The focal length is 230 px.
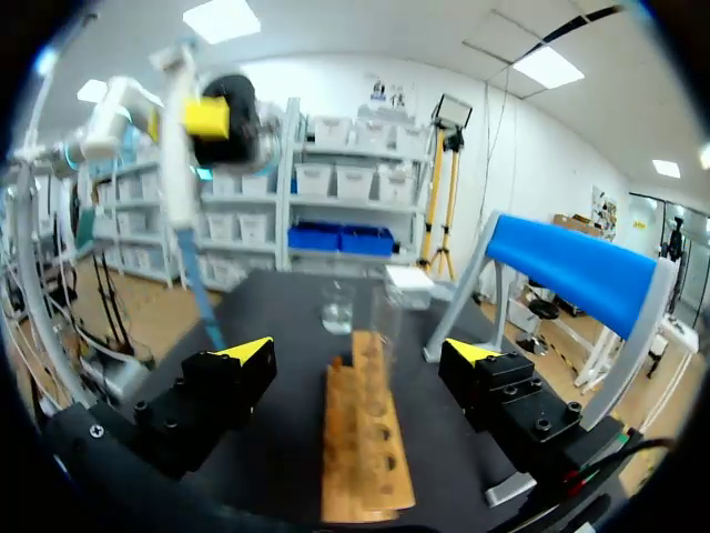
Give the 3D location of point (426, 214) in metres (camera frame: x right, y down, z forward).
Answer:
(0.524, -0.352, 1.776)

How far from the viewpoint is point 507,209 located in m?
2.37

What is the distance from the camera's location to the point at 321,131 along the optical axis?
1.61 metres

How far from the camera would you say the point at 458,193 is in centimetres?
230.0

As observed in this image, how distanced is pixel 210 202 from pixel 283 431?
2.61 meters

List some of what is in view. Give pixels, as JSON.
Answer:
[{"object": "clear test tube", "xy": [387, 317]}, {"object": "beaker", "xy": [338, 305]}]

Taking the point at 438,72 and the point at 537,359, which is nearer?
the point at 537,359

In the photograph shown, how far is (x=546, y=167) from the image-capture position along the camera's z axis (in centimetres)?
221.4

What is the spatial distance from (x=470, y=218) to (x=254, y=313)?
2.47 meters

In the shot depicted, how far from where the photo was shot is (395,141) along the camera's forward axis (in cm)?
178.2

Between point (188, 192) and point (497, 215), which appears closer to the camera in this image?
point (188, 192)

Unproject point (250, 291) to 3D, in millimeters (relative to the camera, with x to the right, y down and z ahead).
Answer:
(-297, 86, 582)

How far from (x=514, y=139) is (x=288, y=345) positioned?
311.7 cm

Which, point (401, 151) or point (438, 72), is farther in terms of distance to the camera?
point (438, 72)

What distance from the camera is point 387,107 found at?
6.685ft

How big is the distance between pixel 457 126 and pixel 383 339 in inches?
73.32

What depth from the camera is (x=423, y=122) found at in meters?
2.09

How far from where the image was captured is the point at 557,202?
2.35 m
